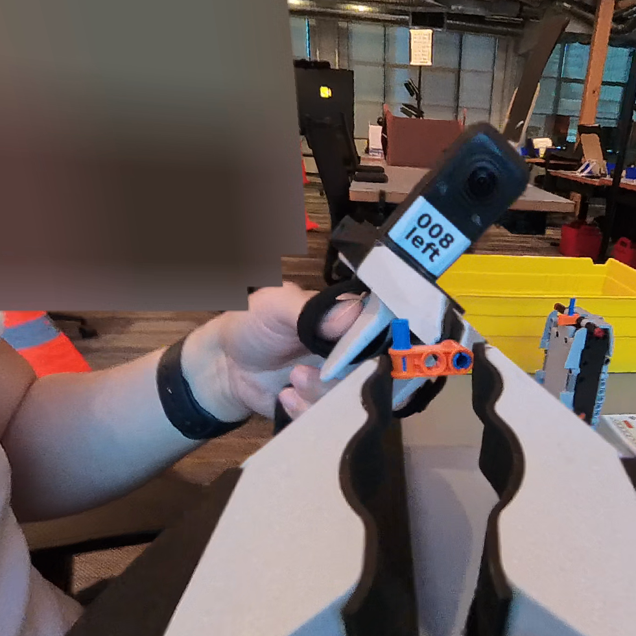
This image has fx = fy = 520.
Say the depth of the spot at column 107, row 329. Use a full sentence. From where the picture was taken, the spot at column 107, row 329 is about 117.4 in away.
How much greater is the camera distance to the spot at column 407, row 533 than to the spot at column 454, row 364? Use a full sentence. Seen from the camera, the spot at column 407, row 533 lies further off than the spot at column 454, row 364 by about 7.4 in.
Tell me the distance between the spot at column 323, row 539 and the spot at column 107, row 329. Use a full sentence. The straight-line distance between the spot at column 323, row 539 and the spot at column 107, row 329 is 120.8 in.
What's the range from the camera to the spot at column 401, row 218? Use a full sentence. The camera sees the spot at column 401, row 218 at a depth of 12.1 in.
